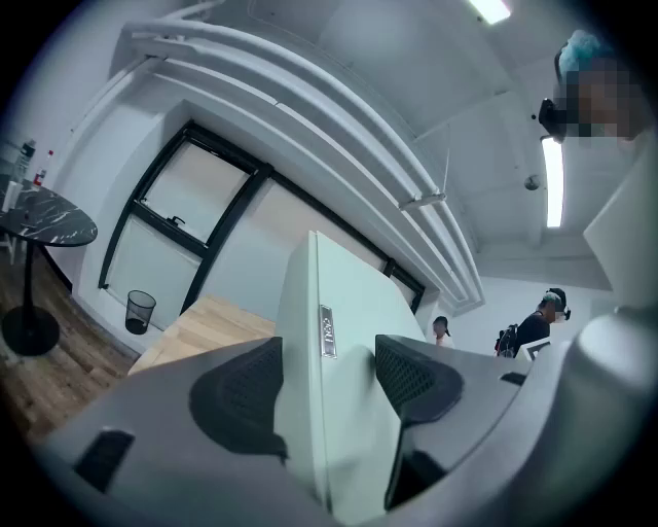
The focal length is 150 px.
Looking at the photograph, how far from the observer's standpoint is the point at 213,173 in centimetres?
99.2

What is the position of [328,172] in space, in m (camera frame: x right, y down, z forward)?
(-0.004, -0.699, 1.096)

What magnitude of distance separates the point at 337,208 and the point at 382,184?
1.449 ft

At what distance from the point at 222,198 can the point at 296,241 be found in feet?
2.342

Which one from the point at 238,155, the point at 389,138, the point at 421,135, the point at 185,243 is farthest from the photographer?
the point at 421,135

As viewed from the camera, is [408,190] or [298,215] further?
[298,215]

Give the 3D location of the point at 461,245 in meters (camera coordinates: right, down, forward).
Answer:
(1.213, -0.164, 1.175)

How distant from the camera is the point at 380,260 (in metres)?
1.755

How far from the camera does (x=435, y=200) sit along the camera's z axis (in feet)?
2.918

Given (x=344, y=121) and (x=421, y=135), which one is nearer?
(x=344, y=121)

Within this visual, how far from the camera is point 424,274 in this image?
1688mm

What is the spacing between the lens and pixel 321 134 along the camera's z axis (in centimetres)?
89.0

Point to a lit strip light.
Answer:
(554, 180)

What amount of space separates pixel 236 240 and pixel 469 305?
3481 millimetres

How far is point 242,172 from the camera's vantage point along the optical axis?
1.087 meters

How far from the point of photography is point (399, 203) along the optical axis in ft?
3.782

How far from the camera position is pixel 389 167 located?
0.909 m

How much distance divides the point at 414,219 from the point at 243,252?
57.85 inches
